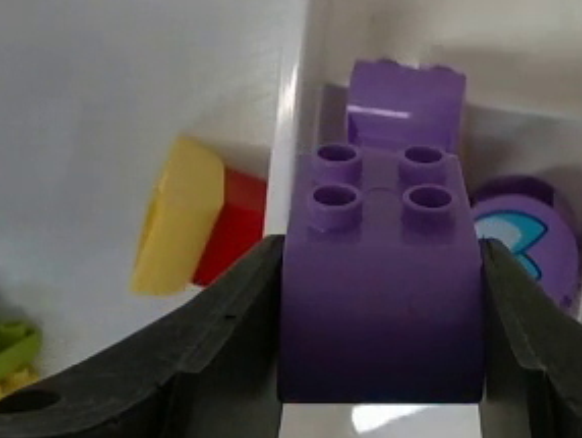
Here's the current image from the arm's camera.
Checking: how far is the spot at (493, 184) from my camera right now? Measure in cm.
25.1 centimeters, roughly.
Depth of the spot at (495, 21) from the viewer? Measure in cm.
I'd say 25.0 centimeters.
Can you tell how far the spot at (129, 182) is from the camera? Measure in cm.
I'd estimate 31.4 centimeters.
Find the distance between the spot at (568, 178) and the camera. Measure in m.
It's about 0.253 meters away.
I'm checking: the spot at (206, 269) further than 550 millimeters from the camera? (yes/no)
no
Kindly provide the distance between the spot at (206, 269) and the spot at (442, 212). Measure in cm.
I get 14.6 centimeters.
